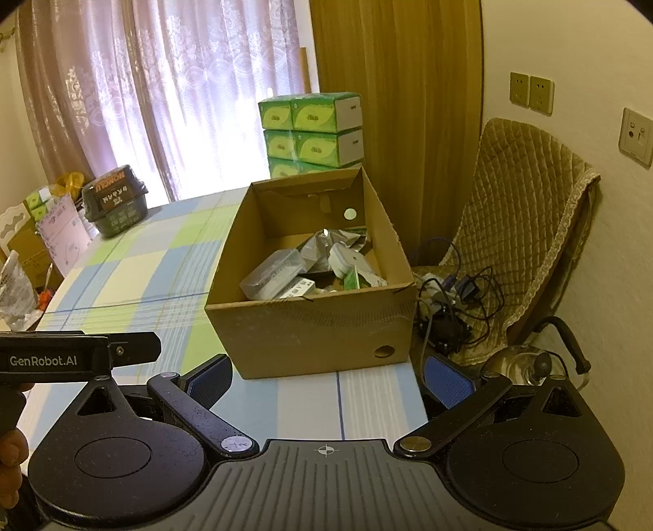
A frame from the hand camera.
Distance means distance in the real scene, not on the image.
Operator: Distance from the point at (485, 262) to the point at (543, 279)?
Robot: 26.8 cm
Operator: Range to the point at (369, 130)?
Robot: 79.0 cm
Operator: Could you check which is nearer to the camera, the point at (352, 211) or the point at (485, 262)?
Robot: The point at (352, 211)
Operator: Give me the depth of the point at (325, 65).
Robot: 65.8 cm
